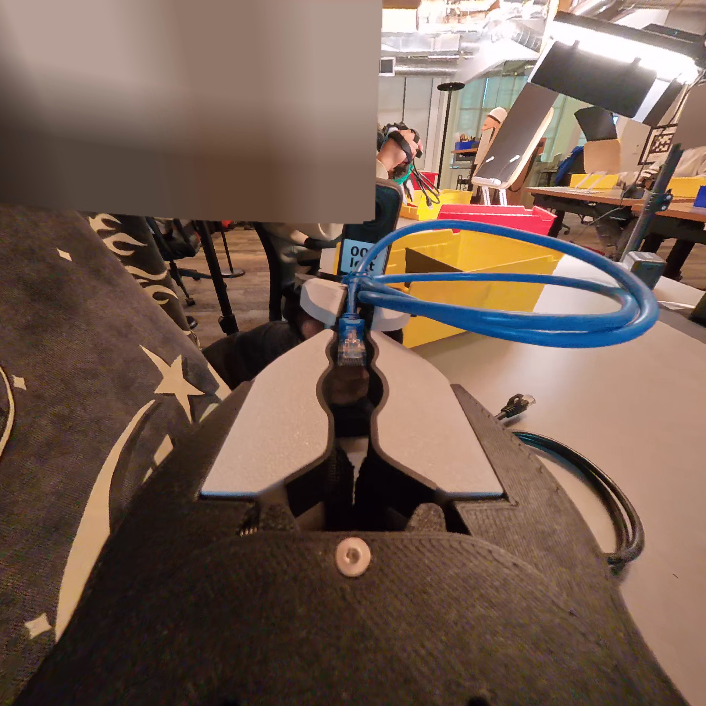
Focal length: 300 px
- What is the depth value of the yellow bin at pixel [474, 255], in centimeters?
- 57.8 cm.
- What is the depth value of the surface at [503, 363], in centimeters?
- 37.9 cm.
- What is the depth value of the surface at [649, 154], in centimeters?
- 271.1 cm.
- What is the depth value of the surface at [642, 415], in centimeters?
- 30.2 cm.
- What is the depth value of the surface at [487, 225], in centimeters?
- 20.1 cm.
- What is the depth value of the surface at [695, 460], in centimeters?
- 25.6 cm.
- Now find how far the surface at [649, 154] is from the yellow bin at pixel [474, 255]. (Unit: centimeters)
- 364.9 cm.
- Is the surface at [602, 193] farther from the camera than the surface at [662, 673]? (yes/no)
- Yes.
